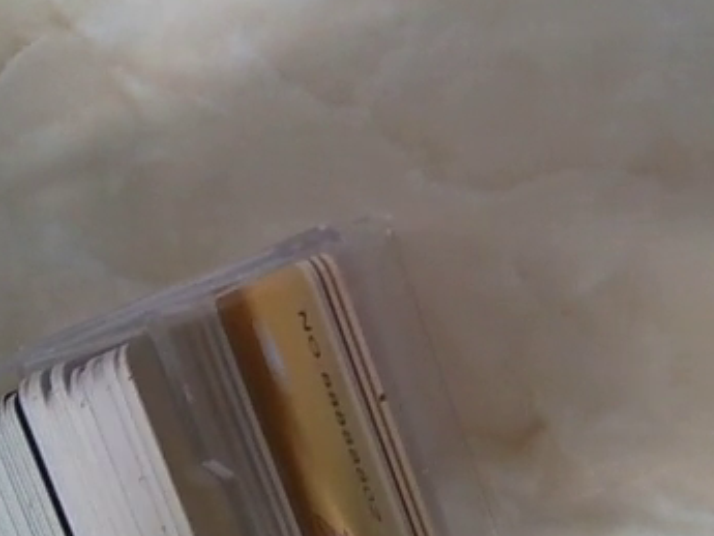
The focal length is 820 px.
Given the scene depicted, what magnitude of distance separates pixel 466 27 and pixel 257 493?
8.7 cm

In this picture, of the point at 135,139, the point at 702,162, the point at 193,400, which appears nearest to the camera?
the point at 193,400

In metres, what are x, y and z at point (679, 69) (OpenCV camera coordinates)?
(0.052, -0.032, 0.131)

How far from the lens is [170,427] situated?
108mm

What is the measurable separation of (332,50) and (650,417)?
89mm

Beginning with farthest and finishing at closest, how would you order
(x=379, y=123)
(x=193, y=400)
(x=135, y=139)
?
1. (x=135, y=139)
2. (x=379, y=123)
3. (x=193, y=400)

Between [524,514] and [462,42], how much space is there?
0.291 feet

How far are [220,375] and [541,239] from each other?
0.209 feet

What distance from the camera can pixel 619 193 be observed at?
138 millimetres

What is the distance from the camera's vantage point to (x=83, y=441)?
115 millimetres

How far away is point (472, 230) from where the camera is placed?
0.489 feet

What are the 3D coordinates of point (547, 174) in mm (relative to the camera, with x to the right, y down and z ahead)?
(33, -16, 142)

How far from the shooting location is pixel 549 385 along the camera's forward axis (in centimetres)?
14.8

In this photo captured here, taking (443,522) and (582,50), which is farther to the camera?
(443,522)

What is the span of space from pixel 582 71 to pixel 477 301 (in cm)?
4.4

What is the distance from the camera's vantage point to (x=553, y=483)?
0.150 metres

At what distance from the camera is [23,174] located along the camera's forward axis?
7.47 inches

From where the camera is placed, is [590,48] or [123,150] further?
[123,150]

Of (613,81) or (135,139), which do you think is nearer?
(613,81)

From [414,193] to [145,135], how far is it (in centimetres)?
6.1

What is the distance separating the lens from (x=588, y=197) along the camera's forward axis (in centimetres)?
14.0

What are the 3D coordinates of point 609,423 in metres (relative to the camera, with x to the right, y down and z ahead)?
(0.046, 0.028, 0.144)

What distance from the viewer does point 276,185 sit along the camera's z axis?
0.164 m
